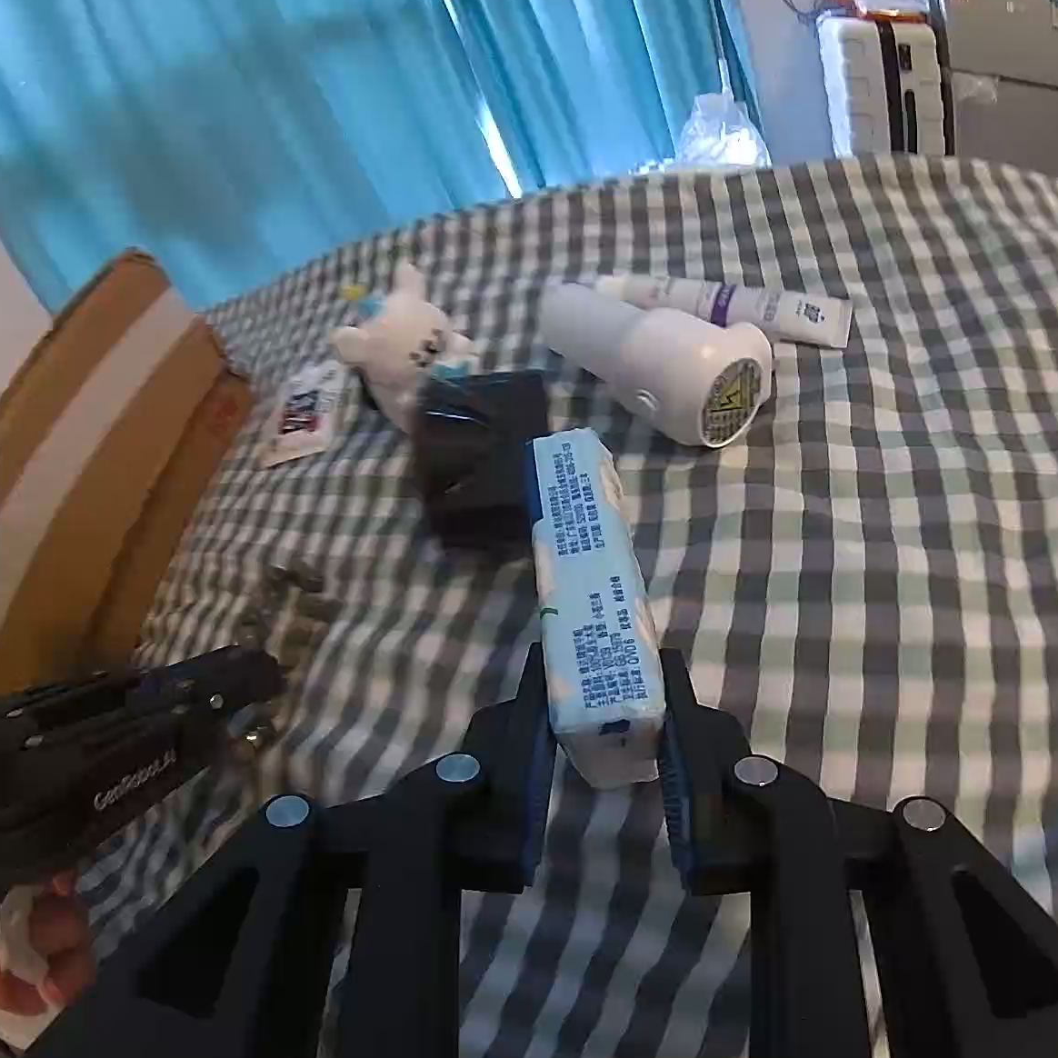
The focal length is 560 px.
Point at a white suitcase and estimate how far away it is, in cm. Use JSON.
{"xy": [883, 85], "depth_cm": 91.8}
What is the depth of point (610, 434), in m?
0.208
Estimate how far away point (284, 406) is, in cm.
28.8
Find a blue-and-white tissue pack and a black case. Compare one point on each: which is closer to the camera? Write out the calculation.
Blue-and-white tissue pack: pixel (593, 597), depth ≈ 11.0 cm
Black case: pixel (474, 444), depth ≈ 17.9 cm
Depths: 11.0 < 17.9
Answer: blue-and-white tissue pack
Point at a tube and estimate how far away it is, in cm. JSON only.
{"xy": [750, 307], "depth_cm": 21.3}
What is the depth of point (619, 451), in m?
0.202
